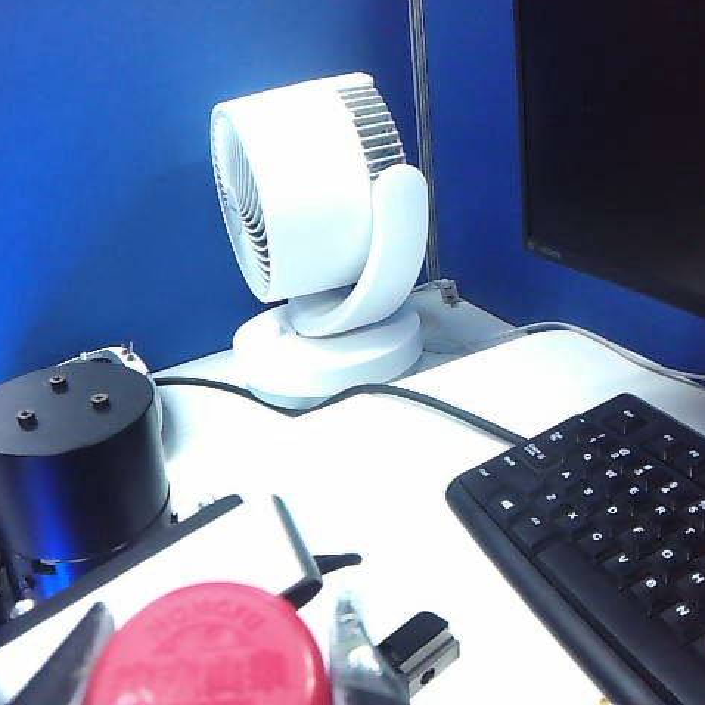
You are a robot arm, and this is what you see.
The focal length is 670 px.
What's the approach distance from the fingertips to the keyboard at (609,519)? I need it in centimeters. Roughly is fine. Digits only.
21
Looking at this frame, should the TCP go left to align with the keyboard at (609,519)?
Nope
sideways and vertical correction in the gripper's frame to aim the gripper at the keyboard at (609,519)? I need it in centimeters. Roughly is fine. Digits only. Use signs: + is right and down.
[19, 20]
